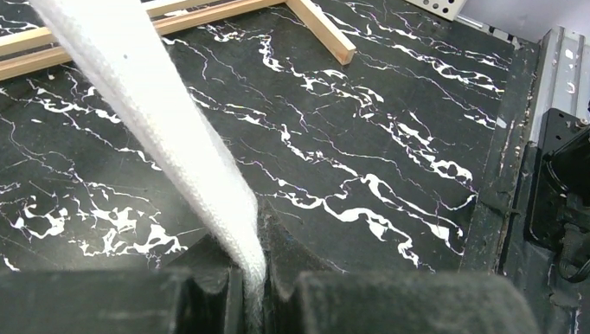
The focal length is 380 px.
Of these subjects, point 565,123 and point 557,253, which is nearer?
point 557,253

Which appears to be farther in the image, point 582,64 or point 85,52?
point 582,64

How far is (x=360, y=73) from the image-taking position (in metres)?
0.463

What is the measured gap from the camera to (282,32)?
47.9cm

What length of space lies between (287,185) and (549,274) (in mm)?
254

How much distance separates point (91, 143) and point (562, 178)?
0.478 metres

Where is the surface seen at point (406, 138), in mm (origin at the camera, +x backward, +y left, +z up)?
(-420, -120, 32)

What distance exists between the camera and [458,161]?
418 millimetres

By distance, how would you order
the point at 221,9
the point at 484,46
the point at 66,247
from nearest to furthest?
the point at 66,247 < the point at 221,9 < the point at 484,46

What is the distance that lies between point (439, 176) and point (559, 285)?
5.45 inches

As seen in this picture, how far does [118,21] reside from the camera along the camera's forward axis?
6.2 centimetres

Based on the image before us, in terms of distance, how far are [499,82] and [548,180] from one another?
0.496 ft

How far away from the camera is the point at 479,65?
0.517 metres

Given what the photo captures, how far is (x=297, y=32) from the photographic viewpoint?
48.4 centimetres

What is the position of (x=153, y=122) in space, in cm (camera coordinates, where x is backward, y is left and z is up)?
(-6.7, 2.6, 0.8)

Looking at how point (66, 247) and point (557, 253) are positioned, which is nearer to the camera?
point (66, 247)

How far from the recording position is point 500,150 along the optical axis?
440 millimetres

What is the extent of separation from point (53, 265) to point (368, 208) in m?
0.276

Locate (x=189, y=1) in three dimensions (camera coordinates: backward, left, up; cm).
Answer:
(-41.2, 12.0, 18.9)

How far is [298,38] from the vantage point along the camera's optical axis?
1.566 ft

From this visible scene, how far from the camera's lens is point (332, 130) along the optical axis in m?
0.406

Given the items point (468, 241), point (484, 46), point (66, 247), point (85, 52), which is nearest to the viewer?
point (85, 52)

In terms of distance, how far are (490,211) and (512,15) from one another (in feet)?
1.218
